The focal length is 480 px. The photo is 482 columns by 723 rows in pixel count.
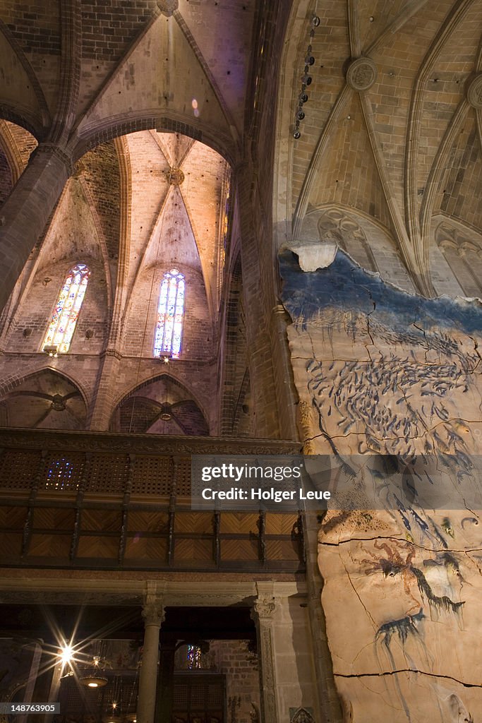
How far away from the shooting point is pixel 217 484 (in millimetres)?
5910

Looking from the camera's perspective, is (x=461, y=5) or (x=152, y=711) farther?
(x=461, y=5)

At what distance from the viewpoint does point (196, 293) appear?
18.9 metres

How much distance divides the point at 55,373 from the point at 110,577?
38.5 ft

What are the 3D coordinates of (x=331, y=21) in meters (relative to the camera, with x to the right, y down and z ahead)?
(1.78, -6.71, 9.40)

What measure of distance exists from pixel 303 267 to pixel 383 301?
1.54 metres

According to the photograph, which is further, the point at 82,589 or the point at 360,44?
the point at 360,44

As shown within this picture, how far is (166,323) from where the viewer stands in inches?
704

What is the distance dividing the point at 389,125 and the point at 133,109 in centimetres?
680

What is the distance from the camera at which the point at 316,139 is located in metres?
10.2

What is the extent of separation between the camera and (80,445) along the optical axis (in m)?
5.98

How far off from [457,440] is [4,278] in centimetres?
769

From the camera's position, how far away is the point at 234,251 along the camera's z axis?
14.1 m

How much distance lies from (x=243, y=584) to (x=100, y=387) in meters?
10.9

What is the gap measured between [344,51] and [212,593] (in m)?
10.3

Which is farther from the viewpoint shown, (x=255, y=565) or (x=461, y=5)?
(x=461, y=5)

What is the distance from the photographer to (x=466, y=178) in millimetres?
11148

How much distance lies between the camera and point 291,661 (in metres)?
4.85

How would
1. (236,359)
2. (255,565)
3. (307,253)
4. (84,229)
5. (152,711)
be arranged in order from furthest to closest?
1. (84,229)
2. (236,359)
3. (307,253)
4. (255,565)
5. (152,711)

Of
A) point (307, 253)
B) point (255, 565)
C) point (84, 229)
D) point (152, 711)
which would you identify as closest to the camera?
point (152, 711)

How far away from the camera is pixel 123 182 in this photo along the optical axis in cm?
1780

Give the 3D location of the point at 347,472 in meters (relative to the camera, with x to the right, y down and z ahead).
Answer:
(1.33, 1.39, 5.95)

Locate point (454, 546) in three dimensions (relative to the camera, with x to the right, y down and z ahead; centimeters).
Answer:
(249, 215, 556)
